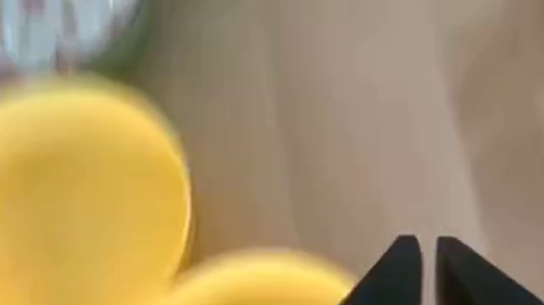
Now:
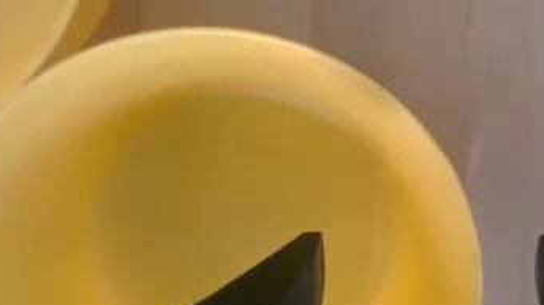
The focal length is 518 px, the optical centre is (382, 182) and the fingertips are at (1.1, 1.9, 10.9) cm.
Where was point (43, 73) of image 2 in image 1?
[172, 290]
